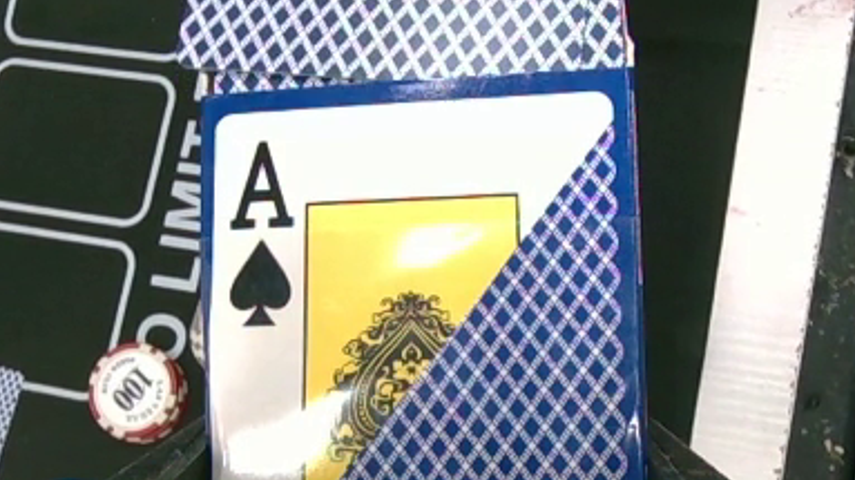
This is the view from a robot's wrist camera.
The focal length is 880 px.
Operator: If someone looks at a mirrored copy of this photo, which side, right or left, should they search for the red-and-white chip near (139,387)?
Robot: right
Operator: After turning the image a quarter turn clockwise, would the red-and-white chip near (139,387) sit below or above the blue-patterned card pack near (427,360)?
Robot: above
Operator: A laser rangefinder at the camera fires one pulse that strikes both the red-and-white chip near (139,387) and the blue-patterned card pack. Does the reflection off the red-and-white chip near (139,387) come back later?
Robot: yes
